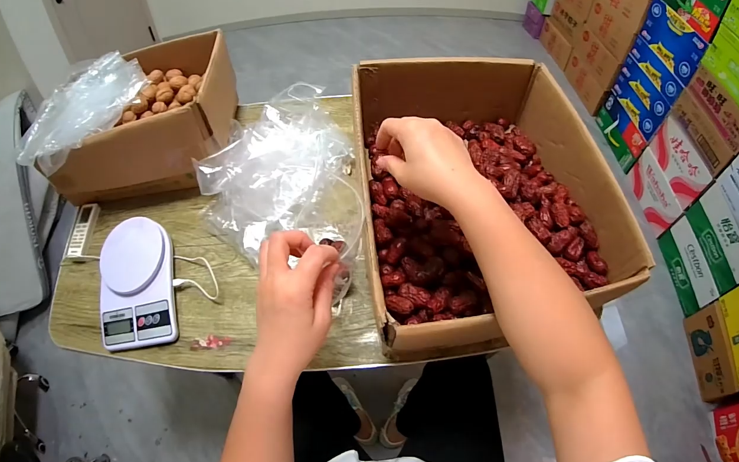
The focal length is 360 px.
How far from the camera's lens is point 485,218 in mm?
306

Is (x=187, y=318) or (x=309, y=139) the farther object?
(x=309, y=139)

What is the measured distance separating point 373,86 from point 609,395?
545mm

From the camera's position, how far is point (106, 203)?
0.596 metres

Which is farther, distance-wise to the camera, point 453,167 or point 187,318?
point 187,318

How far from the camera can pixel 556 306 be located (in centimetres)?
27.6

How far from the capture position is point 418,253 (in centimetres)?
47.1

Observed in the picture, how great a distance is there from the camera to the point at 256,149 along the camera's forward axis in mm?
573

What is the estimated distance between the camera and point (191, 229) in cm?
58.1

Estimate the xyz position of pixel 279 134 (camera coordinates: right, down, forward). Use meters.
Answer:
(-0.160, -0.165, 0.606)

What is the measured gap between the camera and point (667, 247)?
48.03 inches

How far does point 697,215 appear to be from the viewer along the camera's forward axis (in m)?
1.021

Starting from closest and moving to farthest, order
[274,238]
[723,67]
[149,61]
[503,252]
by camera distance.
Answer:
[503,252], [274,238], [149,61], [723,67]

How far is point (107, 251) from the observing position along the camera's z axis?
49.6 centimetres

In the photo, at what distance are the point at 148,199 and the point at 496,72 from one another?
0.690 m

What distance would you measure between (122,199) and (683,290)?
74.21 inches

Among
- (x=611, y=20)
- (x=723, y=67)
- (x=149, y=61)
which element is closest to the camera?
(x=149, y=61)

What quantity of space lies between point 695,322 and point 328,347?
146.6 centimetres

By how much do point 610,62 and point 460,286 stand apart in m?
1.811

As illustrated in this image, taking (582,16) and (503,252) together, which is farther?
(582,16)

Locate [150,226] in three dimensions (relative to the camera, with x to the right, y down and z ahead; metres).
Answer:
(-0.369, 0.000, 0.528)

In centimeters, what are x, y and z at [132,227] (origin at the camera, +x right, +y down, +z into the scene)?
(-40.6, 0.2, 52.4)

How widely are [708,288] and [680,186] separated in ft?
1.529
